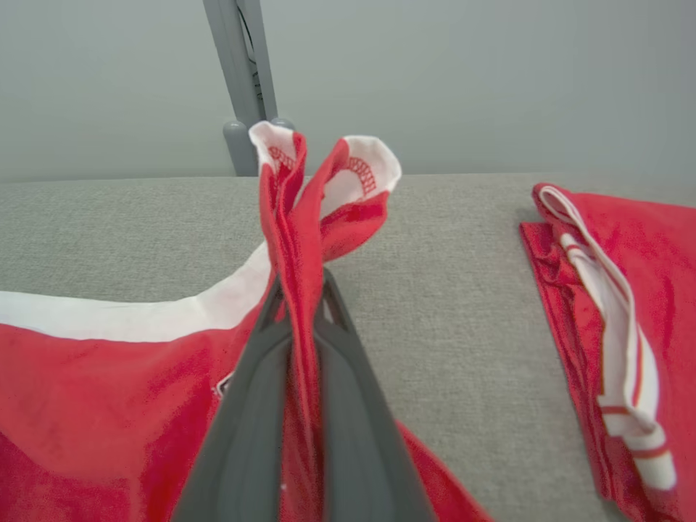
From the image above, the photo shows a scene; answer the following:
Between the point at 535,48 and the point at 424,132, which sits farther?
the point at 424,132

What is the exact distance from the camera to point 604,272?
0.650ft

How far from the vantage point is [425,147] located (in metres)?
0.57

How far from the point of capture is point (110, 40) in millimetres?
421

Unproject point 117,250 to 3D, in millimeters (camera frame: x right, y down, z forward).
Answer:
(-161, -8, 233)

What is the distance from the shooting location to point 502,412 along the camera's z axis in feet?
0.58

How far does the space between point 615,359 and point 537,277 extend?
0.06 meters

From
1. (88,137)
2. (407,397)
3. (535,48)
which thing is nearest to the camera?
(407,397)

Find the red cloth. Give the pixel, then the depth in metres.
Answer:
(64, 378), 0.154 metres

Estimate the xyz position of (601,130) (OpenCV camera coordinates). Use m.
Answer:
(0.364, -0.190, 0.546)

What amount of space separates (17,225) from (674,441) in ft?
1.38

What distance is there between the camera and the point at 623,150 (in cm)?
57.2

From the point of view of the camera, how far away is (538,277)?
0.734 ft

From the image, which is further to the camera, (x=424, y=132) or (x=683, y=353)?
(x=424, y=132)

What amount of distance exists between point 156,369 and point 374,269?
0.440 feet

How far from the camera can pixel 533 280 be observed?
0.739 feet

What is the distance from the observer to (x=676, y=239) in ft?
0.72

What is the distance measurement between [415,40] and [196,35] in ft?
0.89
